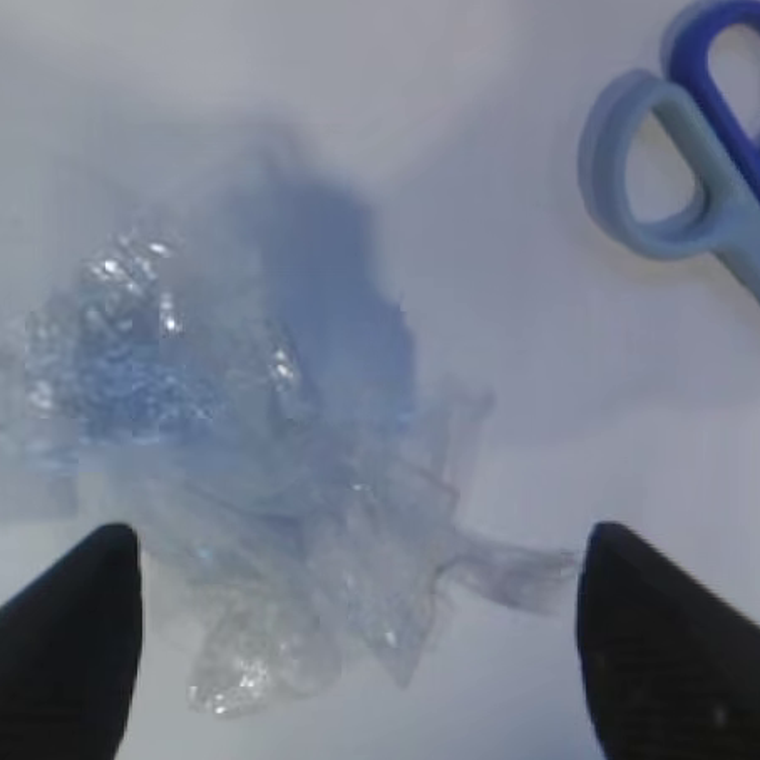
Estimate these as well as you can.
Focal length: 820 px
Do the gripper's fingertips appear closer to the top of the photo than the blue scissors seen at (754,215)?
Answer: no
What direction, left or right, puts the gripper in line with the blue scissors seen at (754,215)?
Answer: right
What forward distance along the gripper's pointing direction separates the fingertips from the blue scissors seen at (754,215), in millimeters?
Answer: 63
